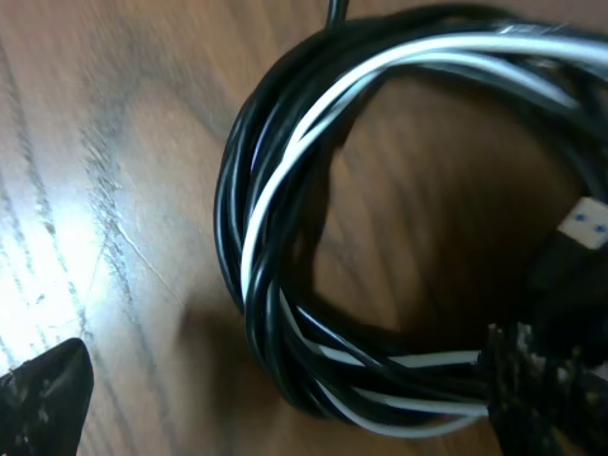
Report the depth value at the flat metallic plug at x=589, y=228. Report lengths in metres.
0.126 meters

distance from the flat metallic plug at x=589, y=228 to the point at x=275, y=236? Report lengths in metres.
0.093 meters

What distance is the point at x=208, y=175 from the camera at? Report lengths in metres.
0.133 meters

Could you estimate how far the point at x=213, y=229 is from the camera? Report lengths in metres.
0.133 meters

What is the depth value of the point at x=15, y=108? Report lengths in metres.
0.125 meters

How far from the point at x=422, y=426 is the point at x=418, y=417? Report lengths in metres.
0.004 meters

